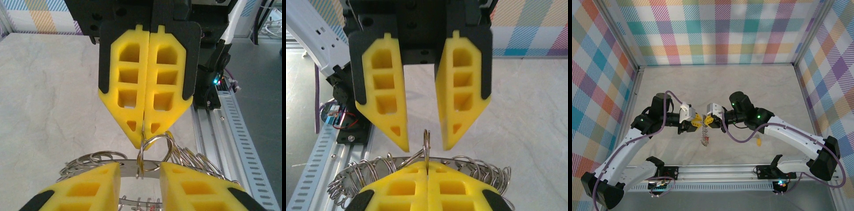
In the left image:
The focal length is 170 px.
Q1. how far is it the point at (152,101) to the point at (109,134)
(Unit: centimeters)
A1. 33 centimeters

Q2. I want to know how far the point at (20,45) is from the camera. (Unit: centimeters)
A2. 66 centimeters

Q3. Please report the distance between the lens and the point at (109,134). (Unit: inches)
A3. 16 inches

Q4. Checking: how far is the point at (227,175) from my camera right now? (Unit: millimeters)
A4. 342 millimeters

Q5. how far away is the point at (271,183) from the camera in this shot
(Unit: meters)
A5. 0.33 meters

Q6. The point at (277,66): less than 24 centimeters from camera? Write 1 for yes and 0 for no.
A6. 0

